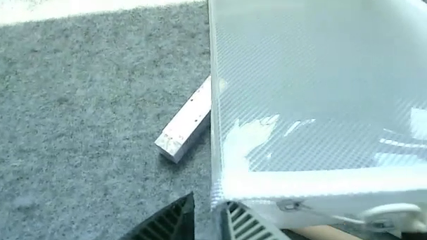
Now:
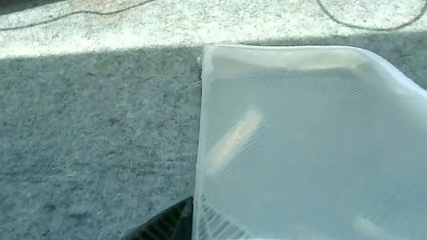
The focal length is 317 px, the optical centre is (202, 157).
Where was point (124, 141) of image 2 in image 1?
[75, 121]
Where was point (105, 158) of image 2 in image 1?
[53, 141]
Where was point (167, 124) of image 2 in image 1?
[121, 100]
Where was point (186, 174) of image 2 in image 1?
[144, 153]
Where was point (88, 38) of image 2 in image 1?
[31, 11]
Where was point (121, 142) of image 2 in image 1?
[71, 123]
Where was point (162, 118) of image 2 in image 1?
[116, 94]
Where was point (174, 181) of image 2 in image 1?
[131, 161]
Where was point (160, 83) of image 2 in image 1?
[113, 56]
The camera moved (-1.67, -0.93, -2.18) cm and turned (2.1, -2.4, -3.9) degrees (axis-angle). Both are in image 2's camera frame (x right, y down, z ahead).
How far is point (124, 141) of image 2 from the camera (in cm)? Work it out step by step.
In image 1: (75, 121)
Lens distortion: small
Corrected for the turn = (75, 121) rotated by (-2.1, 2.4, 3.9) degrees = (93, 125)
Shift in x = 93 - 124 = -31 px
Pixels from centre = 93 - 202 = -109 px
Depth = (focal length * move right - pixels from centre * move ahead) / shift = (317 * (-1.67) - (-109) * (-2.18)) / (-31) = (-529.39 - 237.62) / (-31) = -767.01 / (-31) = 24.7 cm
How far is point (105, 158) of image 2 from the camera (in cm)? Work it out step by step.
In image 1: (53, 141)
Lens distortion: small
Corrected for the turn = (53, 141) rotated by (-2.1, 2.4, 3.9) degrees = (70, 143)
Shift in x = 70 - 105 = -35 px
Pixels from centre = 70 - 202 = -132 px
Depth = (focal length * move right - pixels from centre * move ahead) / shift = (317 * (-1.67) - (-132) * (-2.18)) / (-35) = (-529.39 - 287.76) / (-35) = -817.15 / (-35) = 23.3 cm
